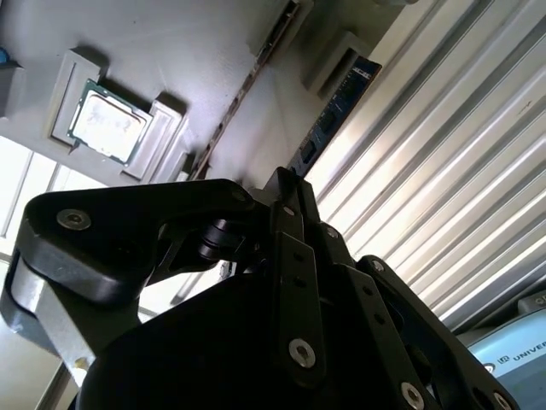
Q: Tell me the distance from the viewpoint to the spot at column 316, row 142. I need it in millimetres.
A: 152 millimetres.
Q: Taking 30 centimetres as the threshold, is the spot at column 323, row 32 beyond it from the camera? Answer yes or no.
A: No.
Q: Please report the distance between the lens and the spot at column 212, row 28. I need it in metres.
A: 0.176 metres.
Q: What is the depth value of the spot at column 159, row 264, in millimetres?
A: 90 millimetres.
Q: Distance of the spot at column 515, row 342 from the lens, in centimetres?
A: 27.5 centimetres.
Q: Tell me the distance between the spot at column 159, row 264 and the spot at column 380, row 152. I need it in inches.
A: 6.9 inches.
